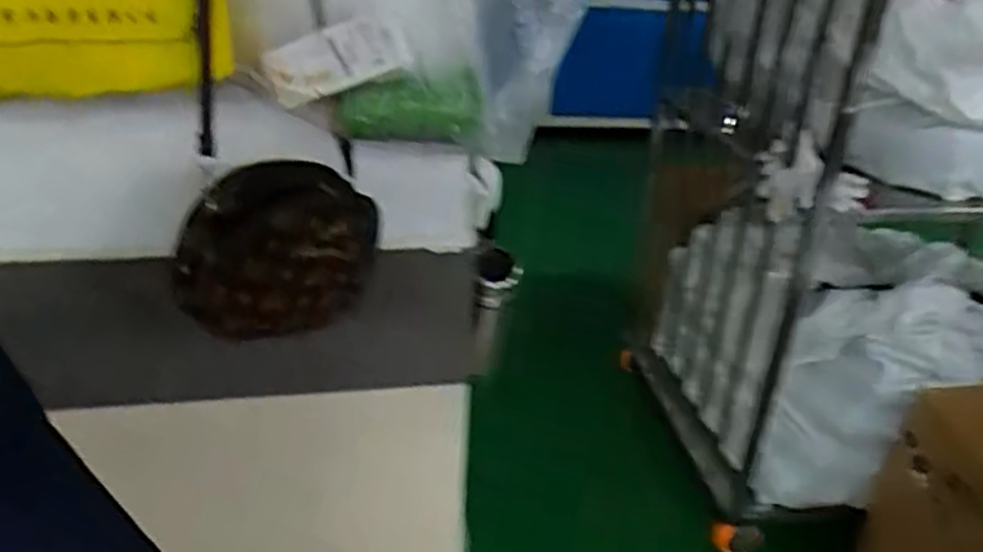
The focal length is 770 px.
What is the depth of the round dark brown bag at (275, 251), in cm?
74.9
